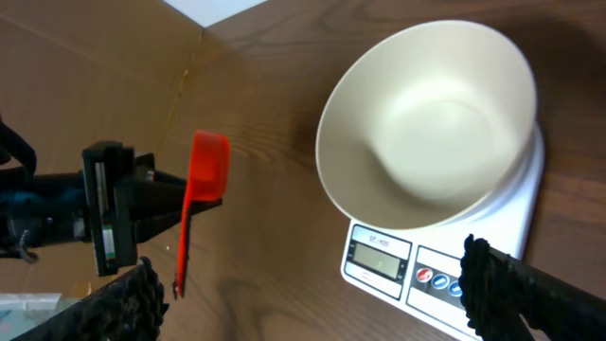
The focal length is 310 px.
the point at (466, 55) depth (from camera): 9 inches
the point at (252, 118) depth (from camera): 22 inches
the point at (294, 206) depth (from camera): 17 inches
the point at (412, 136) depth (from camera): 11 inches
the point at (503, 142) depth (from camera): 9 inches
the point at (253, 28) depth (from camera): 27 inches
